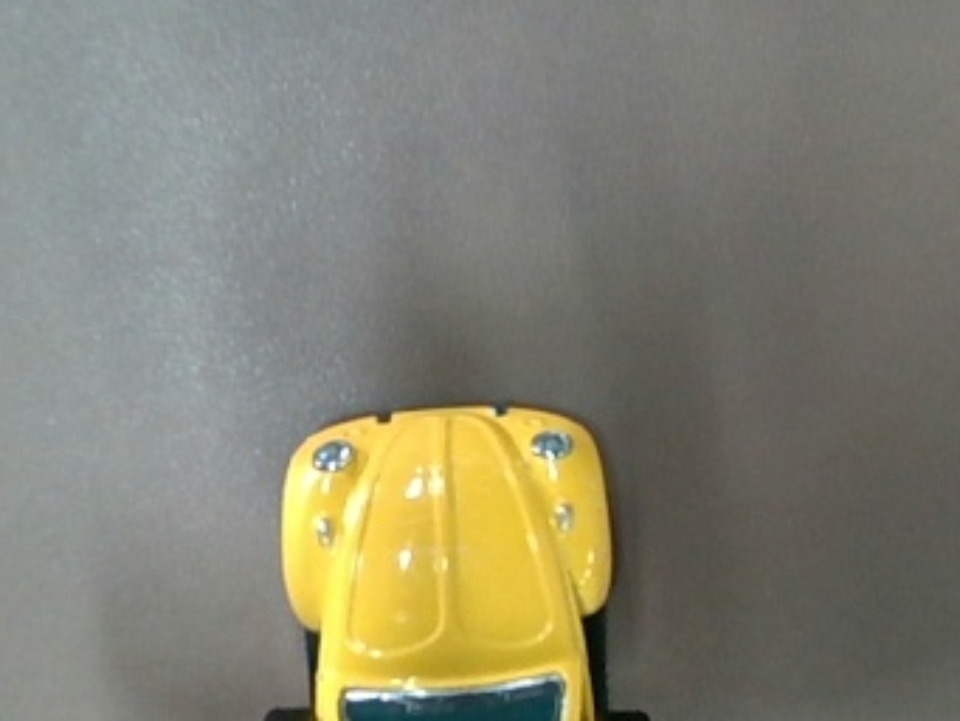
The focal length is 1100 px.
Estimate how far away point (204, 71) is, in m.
0.167
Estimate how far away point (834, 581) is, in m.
0.176
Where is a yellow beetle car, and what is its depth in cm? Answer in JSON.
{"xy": [443, 528], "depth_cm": 14.6}
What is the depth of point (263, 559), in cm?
17.3
